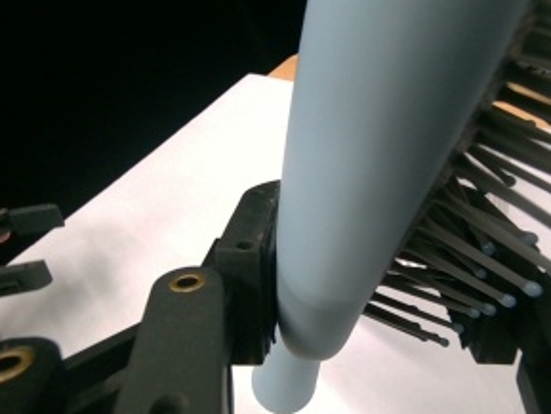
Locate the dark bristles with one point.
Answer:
(492, 195)

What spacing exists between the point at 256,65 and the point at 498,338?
143.6 centimetres

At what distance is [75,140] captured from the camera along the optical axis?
1.093 meters

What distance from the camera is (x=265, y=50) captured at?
1428 mm

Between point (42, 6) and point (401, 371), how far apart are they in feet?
3.505

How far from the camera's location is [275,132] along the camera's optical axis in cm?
50.2

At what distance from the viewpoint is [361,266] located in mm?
66

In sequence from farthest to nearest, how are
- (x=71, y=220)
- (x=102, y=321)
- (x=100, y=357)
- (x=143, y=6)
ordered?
(x=143, y=6)
(x=71, y=220)
(x=102, y=321)
(x=100, y=357)

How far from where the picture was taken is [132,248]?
0.452 m

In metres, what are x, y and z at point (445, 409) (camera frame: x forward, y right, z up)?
(0.227, 0.097, -0.116)

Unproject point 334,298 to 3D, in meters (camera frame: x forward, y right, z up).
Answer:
(0.073, 0.011, -0.016)

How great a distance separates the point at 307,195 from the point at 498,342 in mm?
50

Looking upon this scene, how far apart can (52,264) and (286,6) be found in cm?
123.5

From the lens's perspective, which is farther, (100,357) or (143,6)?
(143,6)

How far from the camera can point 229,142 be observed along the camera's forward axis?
1.732 ft

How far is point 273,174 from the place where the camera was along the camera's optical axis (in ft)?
1.471

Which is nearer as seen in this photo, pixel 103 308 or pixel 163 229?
pixel 103 308

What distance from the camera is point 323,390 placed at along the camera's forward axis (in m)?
0.266
